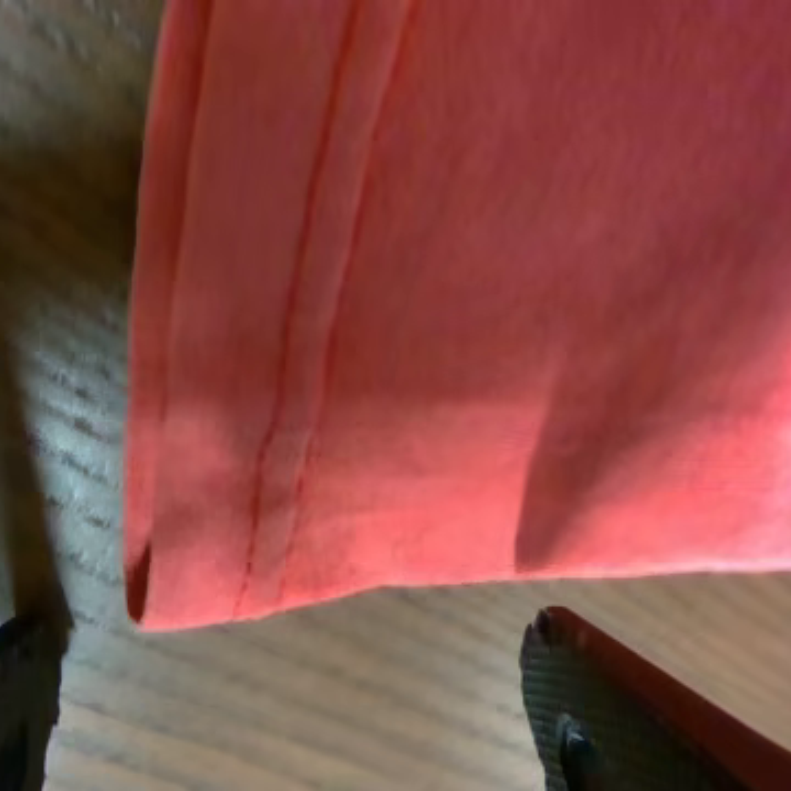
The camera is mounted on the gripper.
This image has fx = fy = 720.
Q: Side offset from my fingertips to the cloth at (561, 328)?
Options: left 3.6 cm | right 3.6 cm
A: right 3.6 cm
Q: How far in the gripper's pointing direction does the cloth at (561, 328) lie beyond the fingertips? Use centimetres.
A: 1.6 cm
